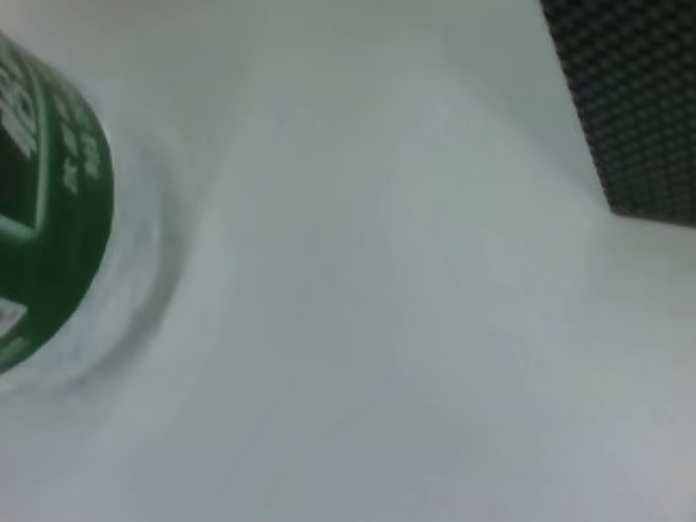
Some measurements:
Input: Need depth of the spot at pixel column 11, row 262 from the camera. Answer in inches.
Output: About 7.4 inches.
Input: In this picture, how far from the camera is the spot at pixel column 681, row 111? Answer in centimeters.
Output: It's about 15.6 centimeters away.
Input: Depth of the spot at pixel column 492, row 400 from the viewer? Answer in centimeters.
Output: Looks like 21.6 centimeters.
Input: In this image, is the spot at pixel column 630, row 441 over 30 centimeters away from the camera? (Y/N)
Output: N
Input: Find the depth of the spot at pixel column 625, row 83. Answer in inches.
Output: Looks like 6.0 inches.
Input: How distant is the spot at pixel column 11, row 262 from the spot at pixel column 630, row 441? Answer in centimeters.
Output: Just about 9.9 centimeters.
